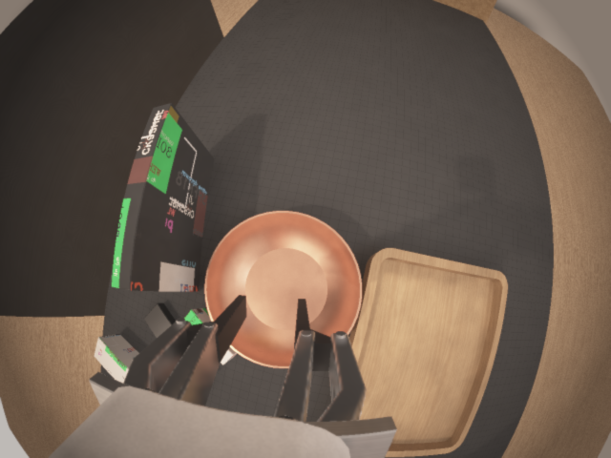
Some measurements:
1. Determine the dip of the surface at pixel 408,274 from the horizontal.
0 deg
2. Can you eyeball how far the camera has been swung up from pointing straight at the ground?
14 deg
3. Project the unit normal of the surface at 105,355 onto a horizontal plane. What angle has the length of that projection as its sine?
1 deg
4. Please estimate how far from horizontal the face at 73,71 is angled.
90 deg
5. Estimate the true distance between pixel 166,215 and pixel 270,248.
4.2 inches
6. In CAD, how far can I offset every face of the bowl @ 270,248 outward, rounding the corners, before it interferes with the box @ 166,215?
1.1 inches
